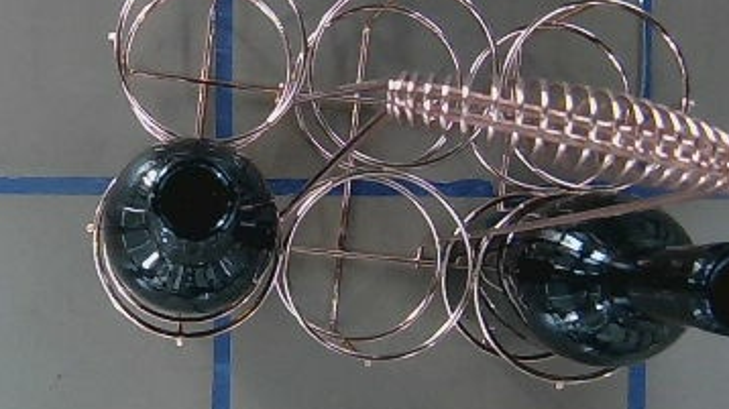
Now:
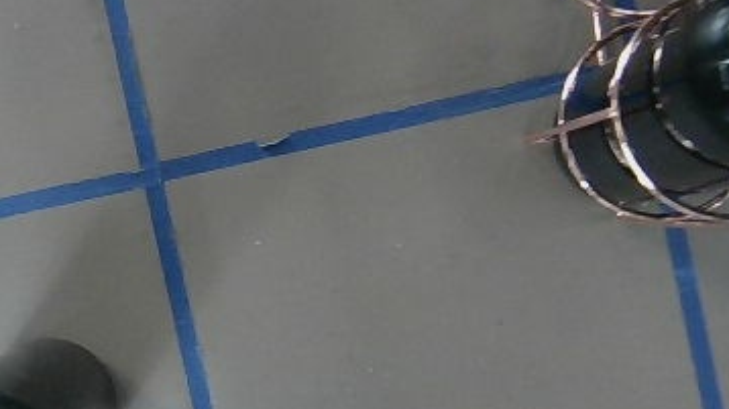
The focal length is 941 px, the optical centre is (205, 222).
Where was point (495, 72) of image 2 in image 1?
[103, 165]
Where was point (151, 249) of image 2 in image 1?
out of view
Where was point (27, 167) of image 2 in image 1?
out of view
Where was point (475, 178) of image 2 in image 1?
[66, 249]
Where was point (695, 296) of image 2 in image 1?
[225, 389]
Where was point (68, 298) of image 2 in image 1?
out of view
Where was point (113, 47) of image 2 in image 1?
out of view
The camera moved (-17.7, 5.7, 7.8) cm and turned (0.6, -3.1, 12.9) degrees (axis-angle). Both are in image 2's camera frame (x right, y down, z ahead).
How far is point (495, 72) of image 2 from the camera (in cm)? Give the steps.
Same point in image 1: (103, 165)
Lens distortion: small
Without the rotation = (103, 165) rotated by (-0.6, 3.1, -12.9) degrees = (145, 193)
Parallax in x = 145 - 495 = -350 px
Pixels from centre = 145 - 205 = -60 px
Depth = (focal length × move right - pixels from centre × move ahead) / parallax = (941 × (-17.7) - (-60) × 7.8) / (-350) = (-16655.7 - (-468)) / (-350) = -16187.7 / (-350) = 46.3 cm
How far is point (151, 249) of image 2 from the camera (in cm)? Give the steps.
Same point in image 1: out of view, so can't triangulate
Depth ≈ 46.9 cm
